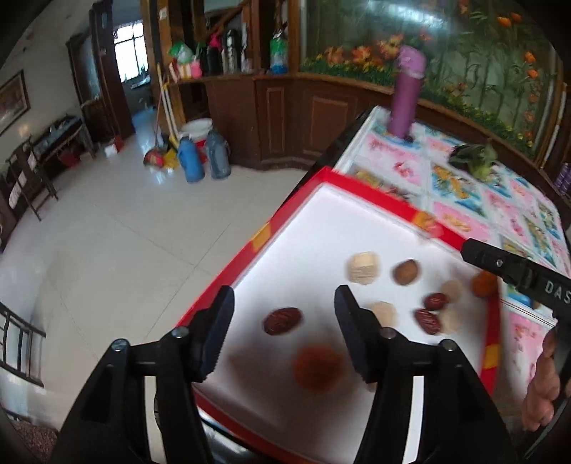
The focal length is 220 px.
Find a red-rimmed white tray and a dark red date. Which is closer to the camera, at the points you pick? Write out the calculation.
Red-rimmed white tray: pixel (321, 175), depth ≈ 24.5 cm
Dark red date: pixel (283, 320), depth ≈ 14.8 cm
Comparison: 14.8 < 24.5
Answer: dark red date
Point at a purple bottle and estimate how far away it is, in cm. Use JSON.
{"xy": [406, 96], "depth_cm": 34.4}
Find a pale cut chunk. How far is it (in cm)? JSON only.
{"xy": [364, 268], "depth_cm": 16.9}
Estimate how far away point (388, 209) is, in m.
0.234
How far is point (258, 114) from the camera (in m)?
1.236
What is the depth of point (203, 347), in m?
0.069
